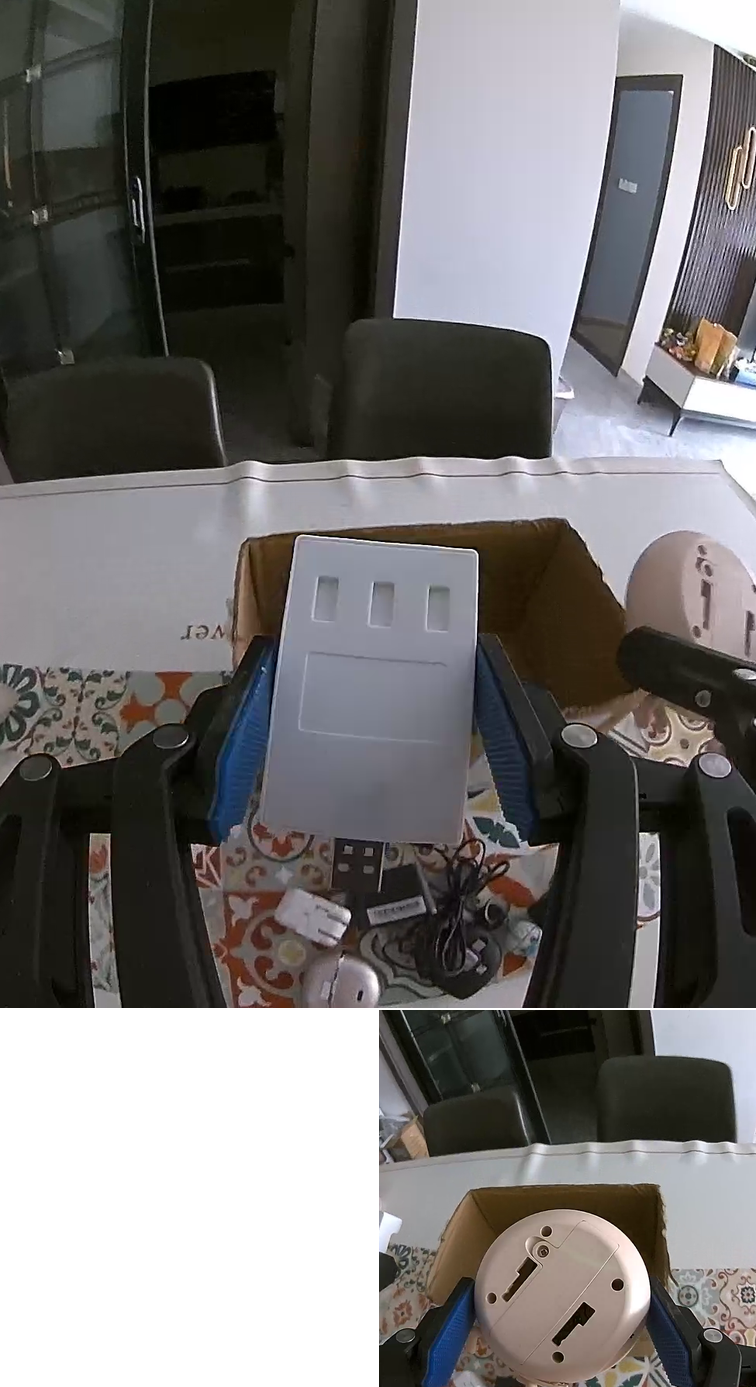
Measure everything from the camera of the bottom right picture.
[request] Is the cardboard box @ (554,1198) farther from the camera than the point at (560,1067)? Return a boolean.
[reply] False
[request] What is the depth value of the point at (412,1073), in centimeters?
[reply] It's roughly 150.2 cm from the lens.
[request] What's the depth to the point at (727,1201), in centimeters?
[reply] It's roughly 41.6 cm from the lens.
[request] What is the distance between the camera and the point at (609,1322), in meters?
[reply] It's about 0.087 m away.
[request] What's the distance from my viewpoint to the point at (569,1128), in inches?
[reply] Roughly 77.1 in from the viewpoint.
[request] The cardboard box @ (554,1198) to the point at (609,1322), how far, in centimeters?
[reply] I'd say 23.4 cm.
